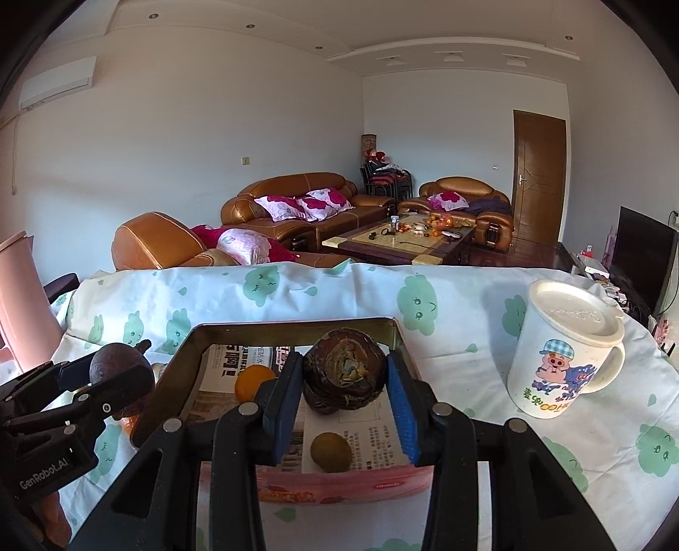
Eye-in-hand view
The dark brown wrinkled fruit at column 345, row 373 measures 4 centimeters across.
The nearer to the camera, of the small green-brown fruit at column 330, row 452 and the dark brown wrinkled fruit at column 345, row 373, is the dark brown wrinkled fruit.
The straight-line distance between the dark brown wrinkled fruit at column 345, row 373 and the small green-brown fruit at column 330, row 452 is 8 centimeters.
